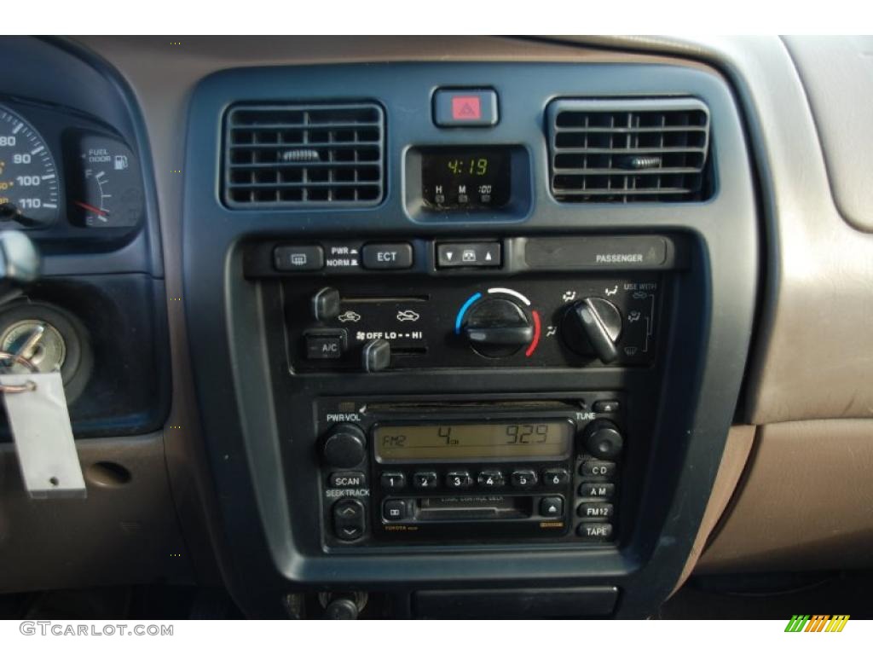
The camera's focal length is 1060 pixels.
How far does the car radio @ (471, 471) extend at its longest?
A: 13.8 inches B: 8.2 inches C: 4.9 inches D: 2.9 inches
B
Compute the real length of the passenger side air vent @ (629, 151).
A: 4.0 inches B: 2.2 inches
A
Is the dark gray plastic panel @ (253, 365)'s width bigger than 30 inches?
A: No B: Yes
A
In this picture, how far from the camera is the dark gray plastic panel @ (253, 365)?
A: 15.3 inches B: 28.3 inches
B
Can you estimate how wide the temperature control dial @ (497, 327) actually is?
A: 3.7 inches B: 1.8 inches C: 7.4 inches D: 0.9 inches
B
